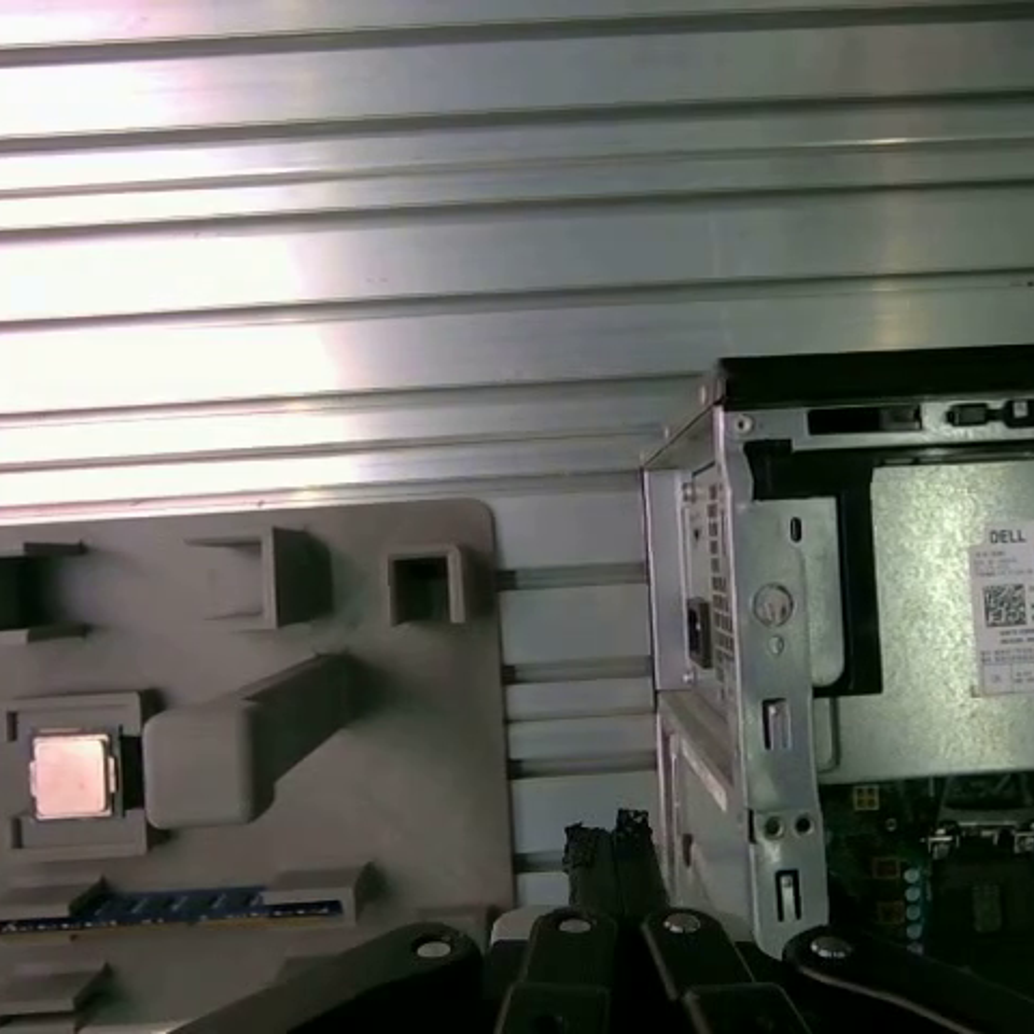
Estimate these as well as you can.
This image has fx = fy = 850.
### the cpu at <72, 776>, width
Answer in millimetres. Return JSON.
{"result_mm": 33}

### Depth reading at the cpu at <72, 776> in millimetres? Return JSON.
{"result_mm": 338}

